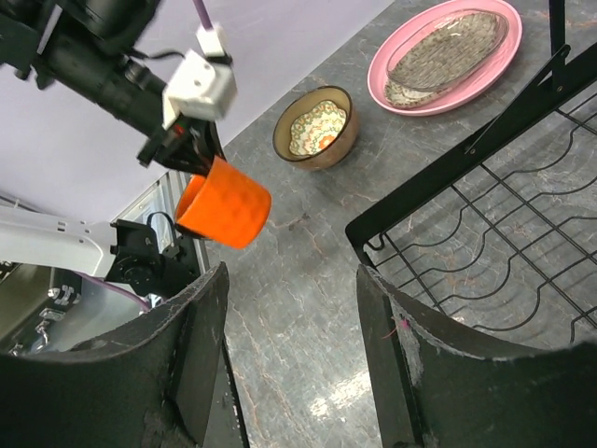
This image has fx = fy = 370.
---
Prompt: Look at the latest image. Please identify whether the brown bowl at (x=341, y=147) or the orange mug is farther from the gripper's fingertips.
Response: brown bowl

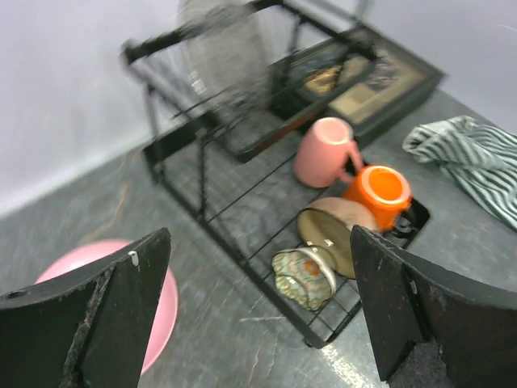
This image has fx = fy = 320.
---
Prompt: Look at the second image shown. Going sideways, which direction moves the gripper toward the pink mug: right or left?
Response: right

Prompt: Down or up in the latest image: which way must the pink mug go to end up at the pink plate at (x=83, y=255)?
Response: down

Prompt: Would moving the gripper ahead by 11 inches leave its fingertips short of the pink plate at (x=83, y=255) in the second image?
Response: No.

